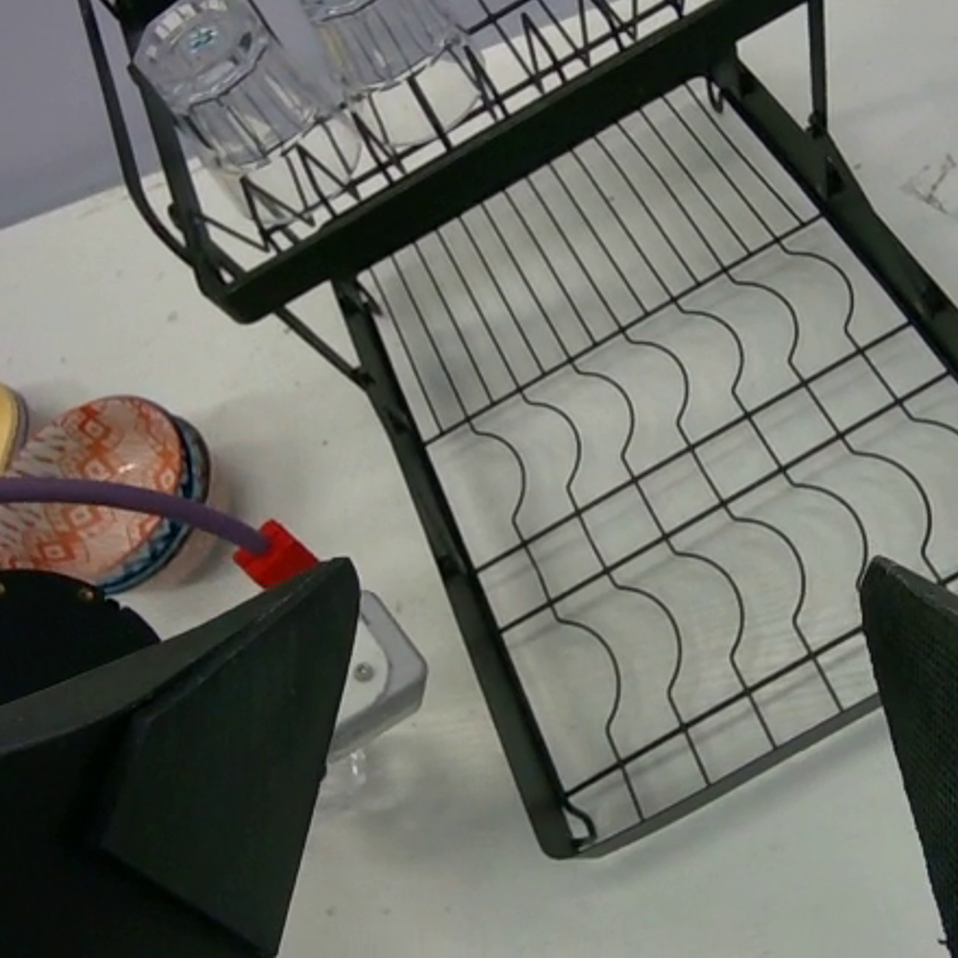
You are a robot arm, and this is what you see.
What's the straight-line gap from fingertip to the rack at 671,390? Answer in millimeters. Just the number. 350
